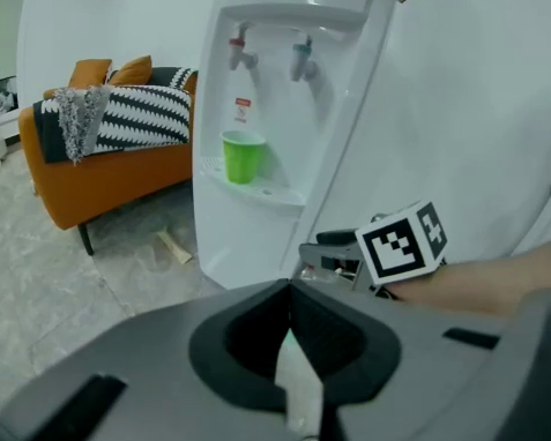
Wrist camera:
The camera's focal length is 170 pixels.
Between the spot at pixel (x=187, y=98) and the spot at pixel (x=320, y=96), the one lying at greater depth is the spot at pixel (x=187, y=98).
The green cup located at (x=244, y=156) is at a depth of 0.25 m.
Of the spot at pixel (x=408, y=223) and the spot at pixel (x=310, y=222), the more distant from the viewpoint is the spot at pixel (x=310, y=222).
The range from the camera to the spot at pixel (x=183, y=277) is 0.60 m.
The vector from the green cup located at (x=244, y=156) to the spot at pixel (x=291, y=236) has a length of 0.17 m.
